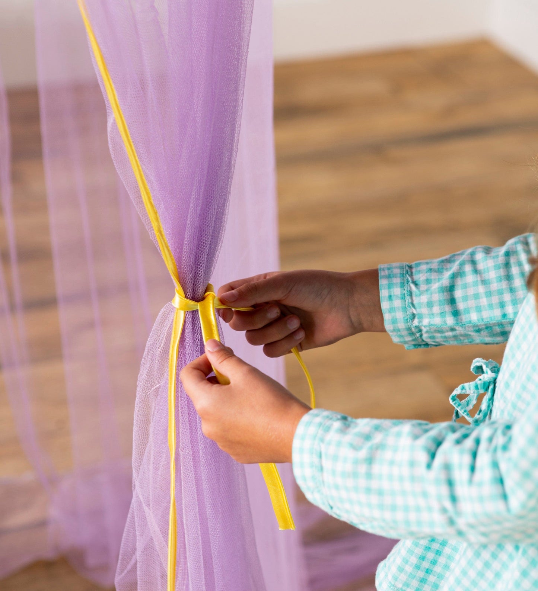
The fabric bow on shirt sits 101.7 cm from the camera.
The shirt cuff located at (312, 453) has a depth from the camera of 86.5 cm.
